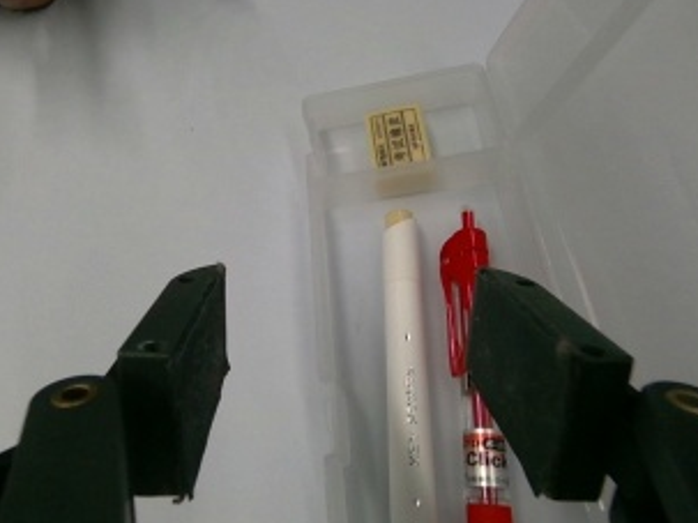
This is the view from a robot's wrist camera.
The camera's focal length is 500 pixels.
Estimate the camera's range to point x=33, y=155. -> 242 mm
Point x=56, y=328 to point x=307, y=459, how far? -> 117 mm
Depth-wise, point x=100, y=95 or point x=540, y=51: which comes first? -> point x=540, y=51
Point x=256, y=19 is how far from the camera? -> 264 mm
